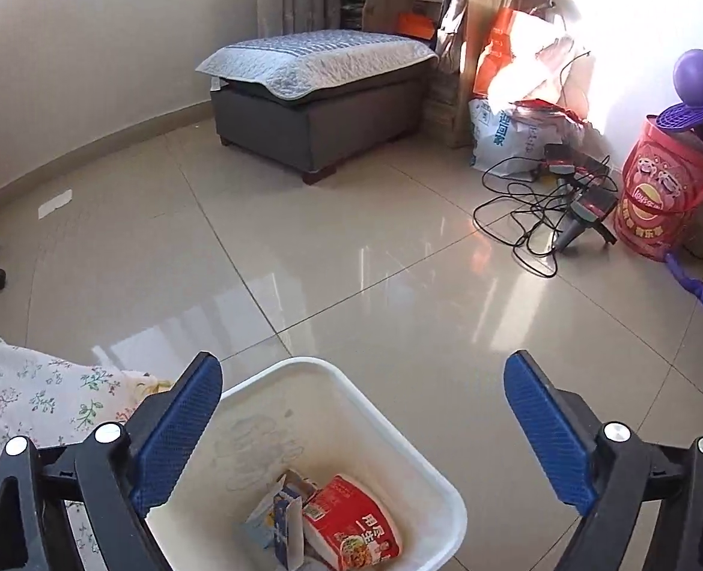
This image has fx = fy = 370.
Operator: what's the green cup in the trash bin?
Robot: The cup in the bin is red, not green, and it looks like an instant noodle cup.
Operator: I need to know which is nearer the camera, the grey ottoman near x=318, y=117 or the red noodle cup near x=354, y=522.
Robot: The red noodle cup.
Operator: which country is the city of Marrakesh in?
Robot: Marrakesh is in Morocco.
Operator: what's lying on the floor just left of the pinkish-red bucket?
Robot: It's a dark handheld device with a tangle of black cable.
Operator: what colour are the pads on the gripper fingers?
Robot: dark blue
